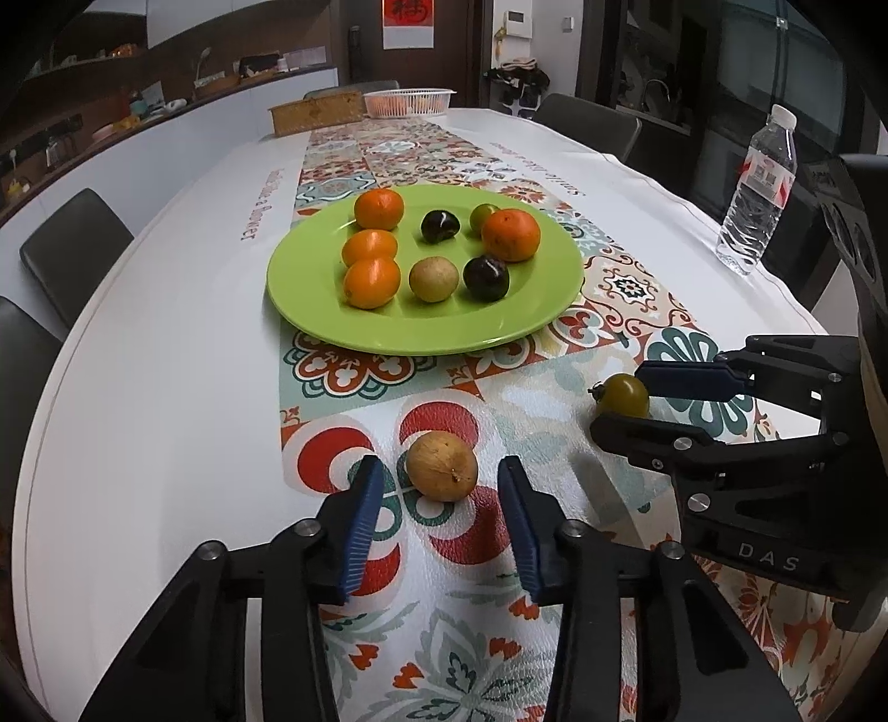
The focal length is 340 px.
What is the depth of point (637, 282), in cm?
23.4
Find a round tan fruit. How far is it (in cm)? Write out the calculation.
Location: (442, 465)
Edges: (415, 440), (468, 493)
Size in the image = √((468 - 415)² + (493 - 440)²) = 75 px
True size ≈ 2.8 cm
Depth = focal length × true size / size in the image = 340 × 2.8 / 75 = 12.7 cm
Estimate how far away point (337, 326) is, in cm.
17.0
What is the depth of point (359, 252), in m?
0.20
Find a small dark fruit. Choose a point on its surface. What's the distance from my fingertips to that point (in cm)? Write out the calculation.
Where the fingertips would meet: pixel (439, 466), depth ≈ 13.1 cm
Small dark fruit: pixel (485, 274), depth ≈ 18.8 cm
Ahead = object depth - fingertip depth = 18.8 - 13.1 = 5.7 cm
Right of the fingertips ≈ 2.6 cm
Down from the fingertips ≈ -9.3 cm
Distance = √(ahead² + right² + down²) = √(5.7² + 2.6² + (-9.3)²) = 11.2 cm
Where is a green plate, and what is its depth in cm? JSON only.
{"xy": [306, 269], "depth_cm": 21.1}
